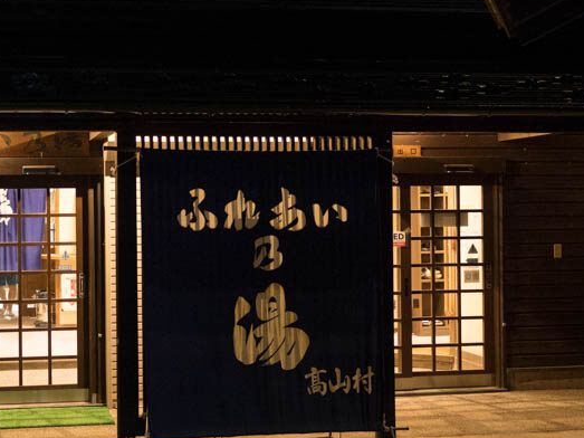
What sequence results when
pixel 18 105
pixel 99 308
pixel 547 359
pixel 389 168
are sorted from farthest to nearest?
1. pixel 547 359
2. pixel 99 308
3. pixel 389 168
4. pixel 18 105

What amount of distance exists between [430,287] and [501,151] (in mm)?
1765

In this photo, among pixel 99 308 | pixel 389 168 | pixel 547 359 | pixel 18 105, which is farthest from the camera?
pixel 547 359

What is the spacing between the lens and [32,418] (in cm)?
892

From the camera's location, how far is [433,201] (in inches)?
427

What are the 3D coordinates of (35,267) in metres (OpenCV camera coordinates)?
(-2.76, 0.53, 9.48)

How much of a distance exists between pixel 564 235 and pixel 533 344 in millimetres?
1330

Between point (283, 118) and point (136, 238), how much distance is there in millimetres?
1569

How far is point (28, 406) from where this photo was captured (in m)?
9.38

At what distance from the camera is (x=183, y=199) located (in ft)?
23.9

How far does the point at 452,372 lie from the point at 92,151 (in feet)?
16.1

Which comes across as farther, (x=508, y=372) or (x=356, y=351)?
(x=508, y=372)

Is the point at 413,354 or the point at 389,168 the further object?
the point at 413,354

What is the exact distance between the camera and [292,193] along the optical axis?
7.57m

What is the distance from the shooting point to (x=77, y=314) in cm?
960

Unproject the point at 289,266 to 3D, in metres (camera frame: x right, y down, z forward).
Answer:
(-0.03, 0.39, 7.57)

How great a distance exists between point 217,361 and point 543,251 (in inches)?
205

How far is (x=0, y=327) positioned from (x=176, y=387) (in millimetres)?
3045

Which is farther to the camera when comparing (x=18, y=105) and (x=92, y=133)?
(x=92, y=133)

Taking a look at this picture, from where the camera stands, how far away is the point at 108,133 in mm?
8851

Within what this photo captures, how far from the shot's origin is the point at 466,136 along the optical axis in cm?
1072

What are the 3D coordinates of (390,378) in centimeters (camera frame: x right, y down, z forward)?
(81, 135, 795)

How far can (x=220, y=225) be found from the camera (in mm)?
7374
